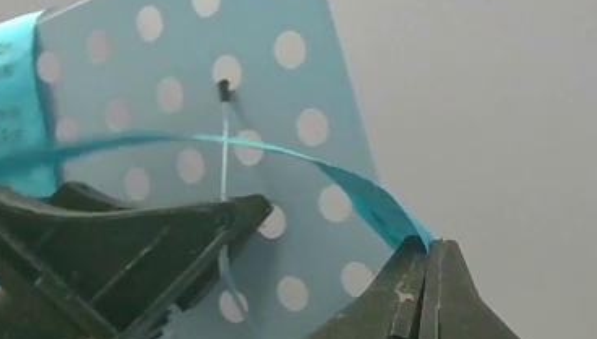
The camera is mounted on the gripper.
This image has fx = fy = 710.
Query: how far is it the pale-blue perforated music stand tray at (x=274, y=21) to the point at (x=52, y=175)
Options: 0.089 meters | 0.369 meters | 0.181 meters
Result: 0.181 meters
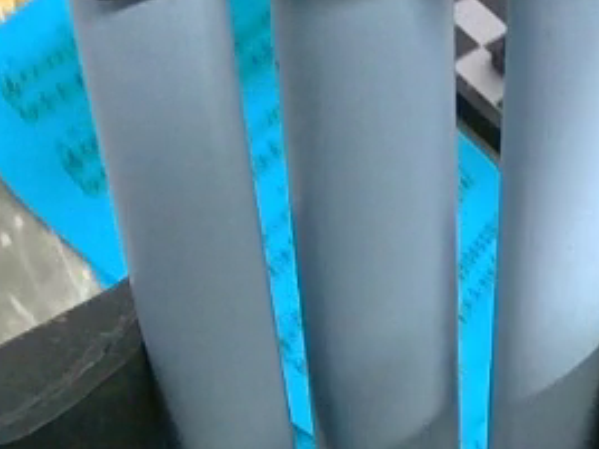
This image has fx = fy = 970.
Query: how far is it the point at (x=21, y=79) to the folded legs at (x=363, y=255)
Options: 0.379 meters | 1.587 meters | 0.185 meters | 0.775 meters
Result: 0.379 meters
